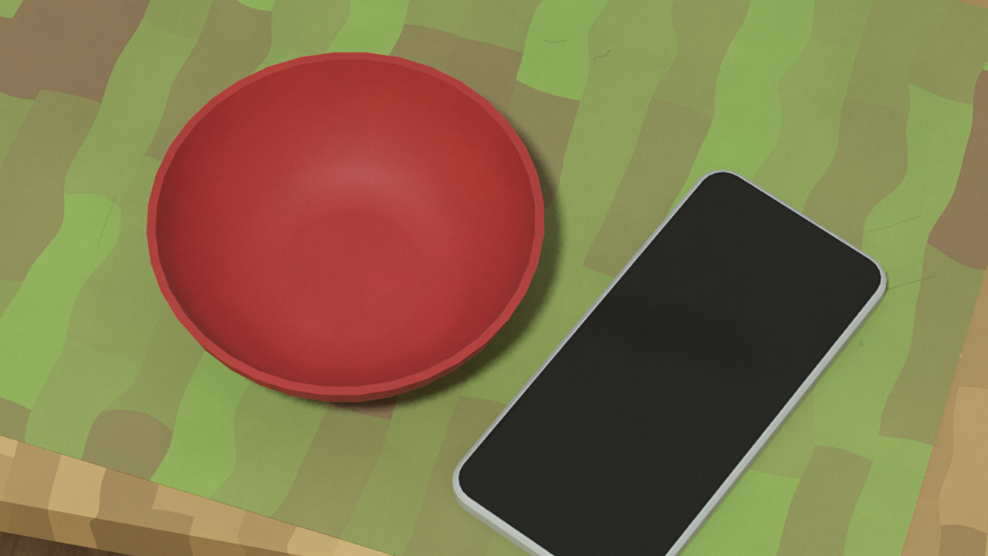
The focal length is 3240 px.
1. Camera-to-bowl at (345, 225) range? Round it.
112 centimetres.
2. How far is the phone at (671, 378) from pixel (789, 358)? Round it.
4 centimetres.
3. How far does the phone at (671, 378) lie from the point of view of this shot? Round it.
108 centimetres.
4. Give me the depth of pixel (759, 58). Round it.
116 centimetres.
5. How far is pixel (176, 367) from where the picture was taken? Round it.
110 centimetres.
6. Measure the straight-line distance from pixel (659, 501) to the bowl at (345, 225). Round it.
15 centimetres.
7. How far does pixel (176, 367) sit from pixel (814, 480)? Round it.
22 centimetres.
